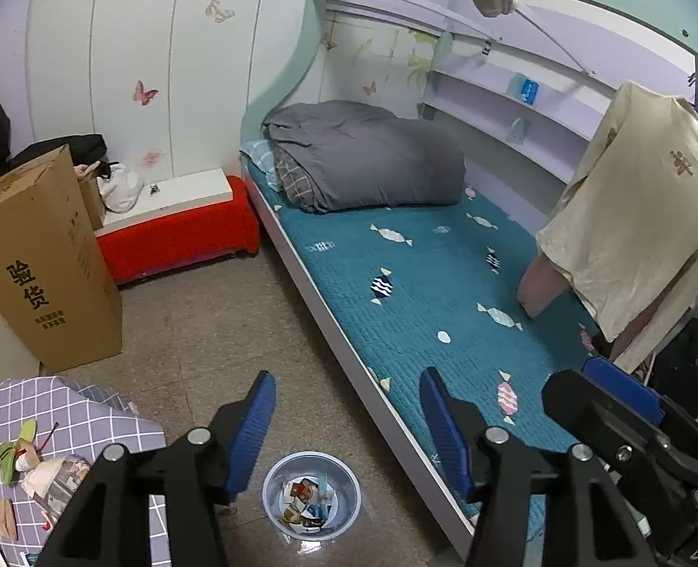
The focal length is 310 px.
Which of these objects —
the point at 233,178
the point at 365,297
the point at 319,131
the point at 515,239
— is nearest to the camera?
the point at 365,297

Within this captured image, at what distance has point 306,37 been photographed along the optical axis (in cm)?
115.6

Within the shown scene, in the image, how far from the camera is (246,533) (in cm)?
67.8

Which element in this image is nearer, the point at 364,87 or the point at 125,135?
the point at 125,135

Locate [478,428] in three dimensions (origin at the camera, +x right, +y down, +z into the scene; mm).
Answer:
(39, 43, 78)

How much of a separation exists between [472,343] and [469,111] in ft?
4.63

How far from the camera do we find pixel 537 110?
1066 mm

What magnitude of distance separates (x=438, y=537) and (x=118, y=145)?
2.13 meters

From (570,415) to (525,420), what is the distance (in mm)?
780

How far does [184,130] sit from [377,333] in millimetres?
1335

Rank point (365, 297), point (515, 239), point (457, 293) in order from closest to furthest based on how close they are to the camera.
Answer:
point (365, 297)
point (457, 293)
point (515, 239)

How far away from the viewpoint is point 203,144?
4.399 ft

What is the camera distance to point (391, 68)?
1.49 m

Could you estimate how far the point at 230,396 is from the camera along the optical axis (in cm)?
102.9

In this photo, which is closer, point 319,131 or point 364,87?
point 319,131

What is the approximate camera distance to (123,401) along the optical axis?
0.51 m

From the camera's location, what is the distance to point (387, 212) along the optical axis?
1.28 metres

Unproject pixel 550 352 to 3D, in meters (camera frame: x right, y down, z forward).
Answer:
(0.677, 0.223, 0.852)

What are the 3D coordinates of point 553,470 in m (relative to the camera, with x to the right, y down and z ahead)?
(0.057, 0.051, 0.059)

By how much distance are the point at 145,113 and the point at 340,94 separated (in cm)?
104.3

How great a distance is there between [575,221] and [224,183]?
1426mm

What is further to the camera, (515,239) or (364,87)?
(364,87)

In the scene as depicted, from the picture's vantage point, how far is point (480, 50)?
1.28 meters
